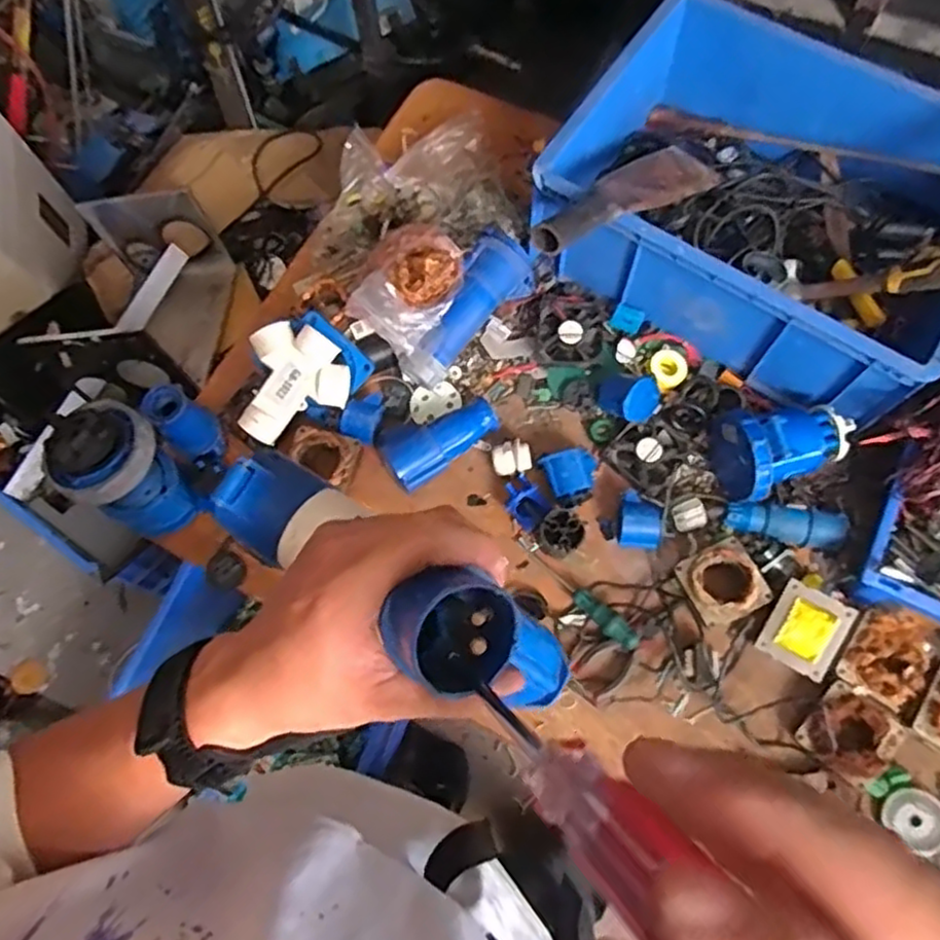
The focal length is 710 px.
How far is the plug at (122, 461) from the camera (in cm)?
79.9
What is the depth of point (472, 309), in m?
0.839
